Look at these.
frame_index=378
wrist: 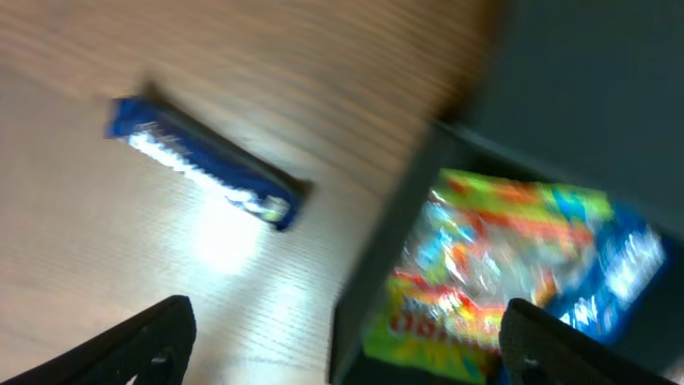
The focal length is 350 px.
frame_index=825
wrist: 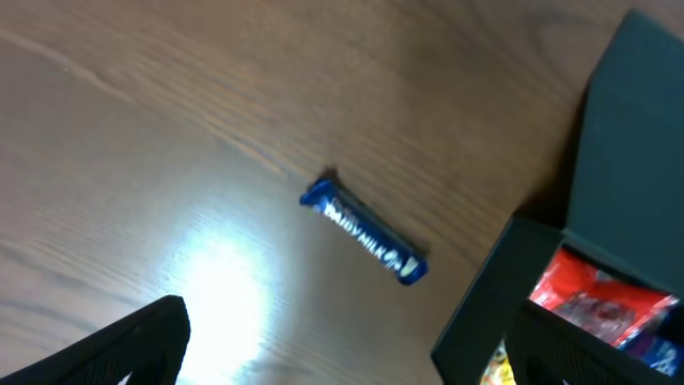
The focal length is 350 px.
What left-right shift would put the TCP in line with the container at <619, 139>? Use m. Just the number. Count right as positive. 0.268
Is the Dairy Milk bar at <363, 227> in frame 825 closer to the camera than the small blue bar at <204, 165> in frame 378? No
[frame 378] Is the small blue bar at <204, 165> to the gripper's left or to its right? left
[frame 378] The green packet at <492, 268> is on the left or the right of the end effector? right
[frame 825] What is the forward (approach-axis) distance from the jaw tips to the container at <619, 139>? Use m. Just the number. 0.254
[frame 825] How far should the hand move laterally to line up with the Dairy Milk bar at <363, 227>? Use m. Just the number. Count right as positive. 0.019
